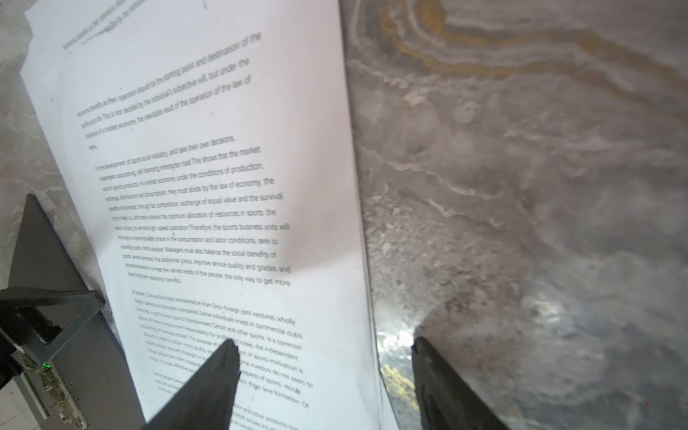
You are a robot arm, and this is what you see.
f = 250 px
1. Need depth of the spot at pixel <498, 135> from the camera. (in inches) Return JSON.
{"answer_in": 2.9}
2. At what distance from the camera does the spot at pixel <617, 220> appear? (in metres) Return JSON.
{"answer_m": 0.070}
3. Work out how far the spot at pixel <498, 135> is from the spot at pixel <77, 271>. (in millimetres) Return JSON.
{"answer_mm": 321}
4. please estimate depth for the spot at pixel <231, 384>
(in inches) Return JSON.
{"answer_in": 3.2}
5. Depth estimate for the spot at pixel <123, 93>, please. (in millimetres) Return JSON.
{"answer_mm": 127}
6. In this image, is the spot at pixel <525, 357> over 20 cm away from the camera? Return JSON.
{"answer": false}
